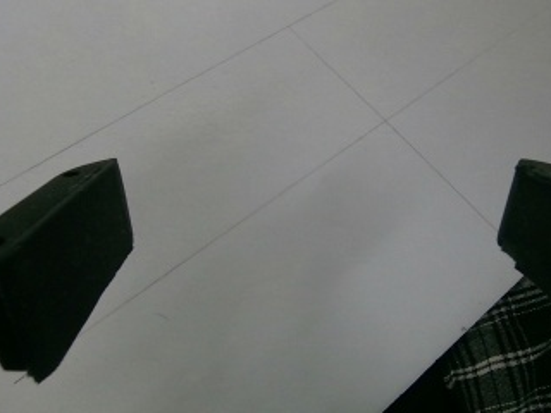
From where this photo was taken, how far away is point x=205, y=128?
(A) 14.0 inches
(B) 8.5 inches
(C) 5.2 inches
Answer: B
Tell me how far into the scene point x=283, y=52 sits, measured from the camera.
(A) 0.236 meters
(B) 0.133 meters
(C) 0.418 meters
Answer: A
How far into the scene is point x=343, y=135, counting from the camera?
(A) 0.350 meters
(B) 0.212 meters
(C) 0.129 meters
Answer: B
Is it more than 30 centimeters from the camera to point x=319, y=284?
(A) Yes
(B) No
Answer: B
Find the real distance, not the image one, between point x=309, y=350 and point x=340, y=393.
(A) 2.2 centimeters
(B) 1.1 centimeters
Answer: A
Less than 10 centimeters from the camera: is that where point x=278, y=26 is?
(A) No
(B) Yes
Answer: A
